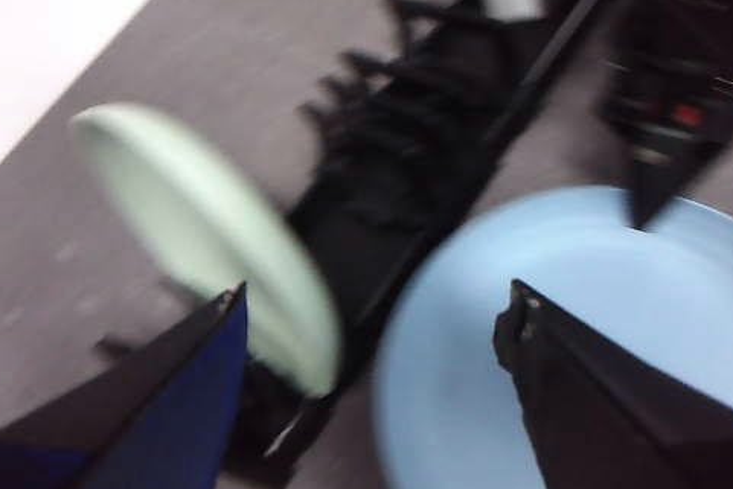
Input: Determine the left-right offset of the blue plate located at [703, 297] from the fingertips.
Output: It's 15.2 cm to the right.
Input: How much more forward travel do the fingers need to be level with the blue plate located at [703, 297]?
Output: Still 18.0 cm.
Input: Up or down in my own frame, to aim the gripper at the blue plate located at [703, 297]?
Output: You'd move down.
